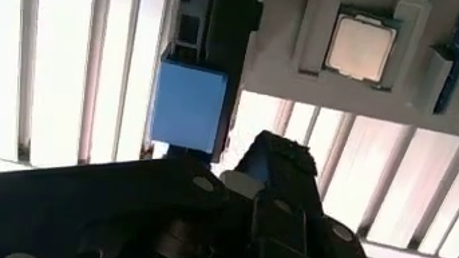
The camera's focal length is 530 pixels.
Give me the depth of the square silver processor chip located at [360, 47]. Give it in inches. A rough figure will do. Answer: 12 inches.
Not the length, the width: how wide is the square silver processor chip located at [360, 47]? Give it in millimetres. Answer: 32 millimetres.
